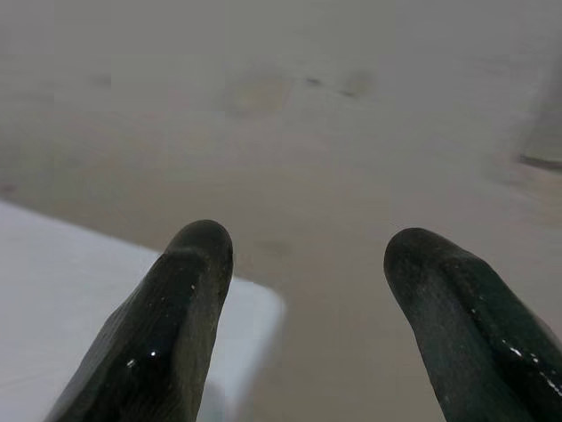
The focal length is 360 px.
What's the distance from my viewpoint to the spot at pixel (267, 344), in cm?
26.8 centimeters
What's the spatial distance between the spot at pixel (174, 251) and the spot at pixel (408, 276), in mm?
56 millimeters
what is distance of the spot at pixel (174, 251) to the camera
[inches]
3.0 inches
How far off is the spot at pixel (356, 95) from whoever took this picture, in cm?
34.2 centimeters
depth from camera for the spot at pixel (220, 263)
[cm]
8.7 centimeters
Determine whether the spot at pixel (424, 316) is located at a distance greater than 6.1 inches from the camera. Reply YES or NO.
NO
